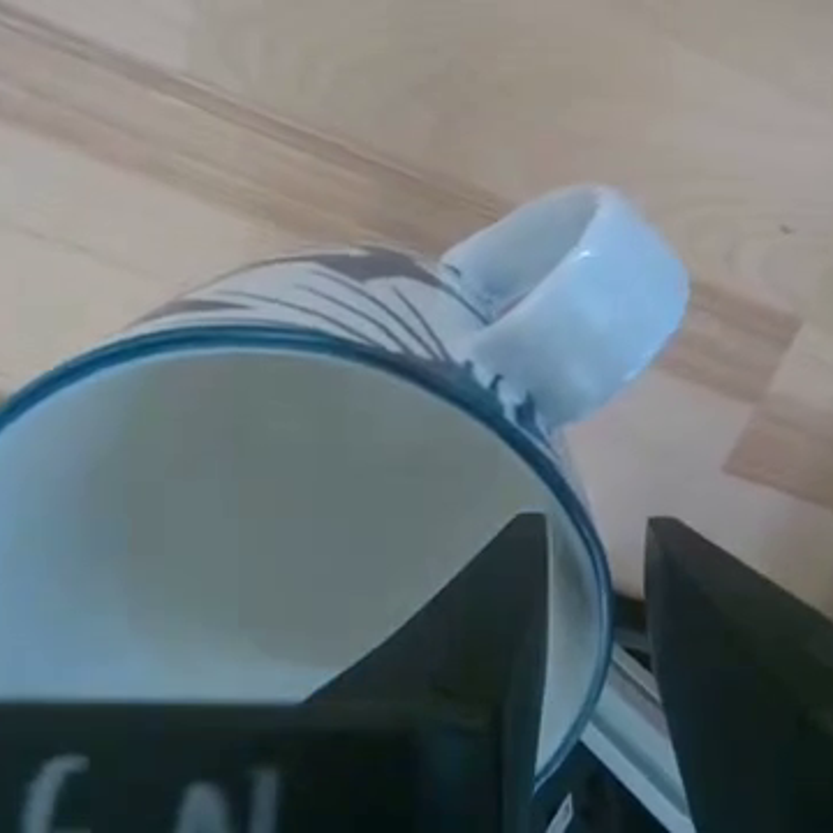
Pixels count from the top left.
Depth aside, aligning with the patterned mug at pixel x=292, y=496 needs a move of 0.048 meters left and 0.002 meters up.
